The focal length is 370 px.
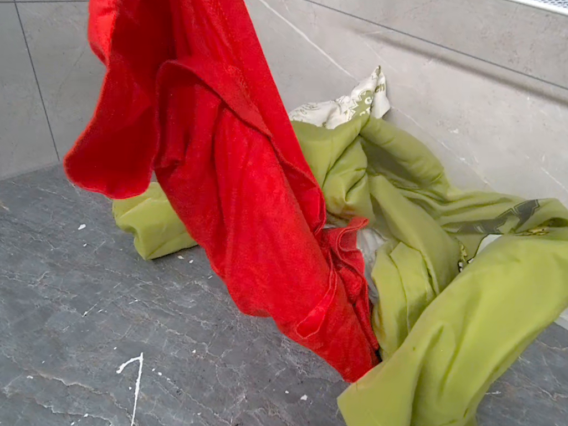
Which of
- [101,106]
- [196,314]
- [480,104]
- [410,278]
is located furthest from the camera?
[480,104]

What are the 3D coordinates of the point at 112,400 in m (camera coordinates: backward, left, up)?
(-0.314, 0.143, -0.148)

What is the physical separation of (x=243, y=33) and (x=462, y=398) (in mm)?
261

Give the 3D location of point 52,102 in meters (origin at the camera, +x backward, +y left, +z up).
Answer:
(-0.626, 0.355, 0.156)

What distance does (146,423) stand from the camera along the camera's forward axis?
11.89 inches

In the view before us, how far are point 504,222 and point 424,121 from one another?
0.594ft

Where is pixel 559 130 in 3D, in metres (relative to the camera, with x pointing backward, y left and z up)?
(-0.402, -0.311, 0.086)

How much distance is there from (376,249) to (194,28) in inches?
9.10

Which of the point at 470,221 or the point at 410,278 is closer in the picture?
the point at 410,278

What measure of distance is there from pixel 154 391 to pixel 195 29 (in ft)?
0.89

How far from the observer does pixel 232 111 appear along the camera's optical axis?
0.20 m

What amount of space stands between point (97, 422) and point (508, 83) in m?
0.52

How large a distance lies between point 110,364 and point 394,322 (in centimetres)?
25.3

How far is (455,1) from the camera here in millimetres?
443

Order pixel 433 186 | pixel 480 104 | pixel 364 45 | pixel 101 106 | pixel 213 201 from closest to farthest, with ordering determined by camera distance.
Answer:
pixel 101 106 → pixel 213 201 → pixel 433 186 → pixel 480 104 → pixel 364 45

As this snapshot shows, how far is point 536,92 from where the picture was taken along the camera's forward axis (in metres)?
0.41

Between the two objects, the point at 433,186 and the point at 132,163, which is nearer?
the point at 132,163

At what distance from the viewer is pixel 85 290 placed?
403mm

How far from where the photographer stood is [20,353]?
342mm

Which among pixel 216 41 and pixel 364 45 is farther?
pixel 364 45

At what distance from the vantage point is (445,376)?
9.57 inches

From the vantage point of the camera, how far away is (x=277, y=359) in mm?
357

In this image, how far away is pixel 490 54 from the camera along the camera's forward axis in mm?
430
